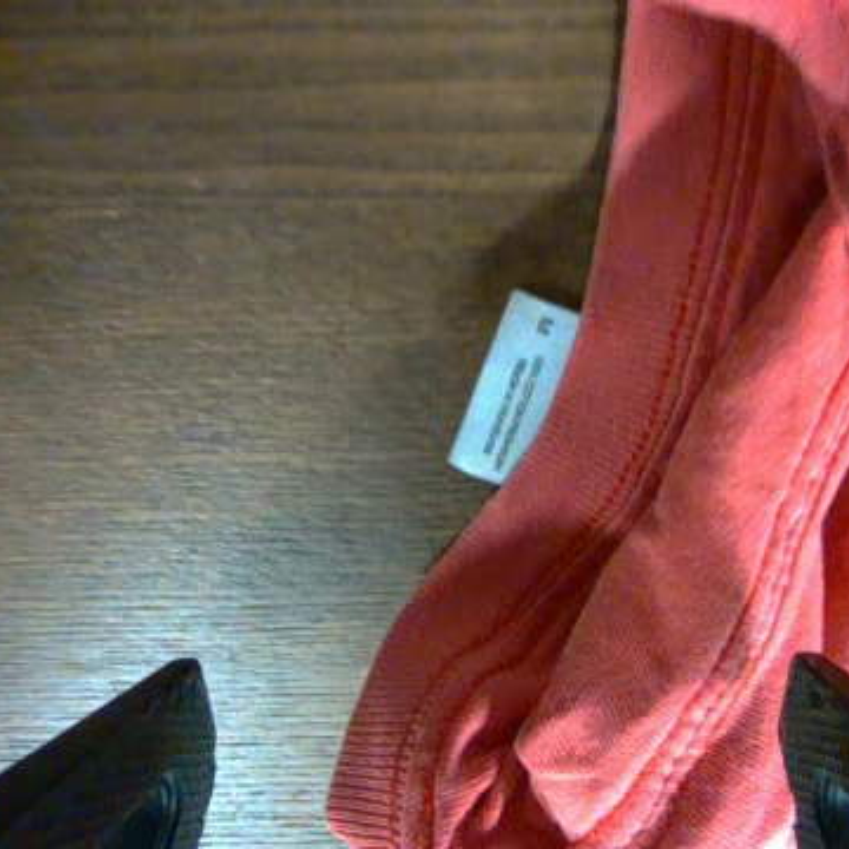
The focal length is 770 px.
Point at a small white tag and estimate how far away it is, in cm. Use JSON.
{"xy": [508, 404], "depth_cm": 13.3}
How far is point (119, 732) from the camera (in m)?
0.073
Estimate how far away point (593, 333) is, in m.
0.124
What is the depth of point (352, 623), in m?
0.150
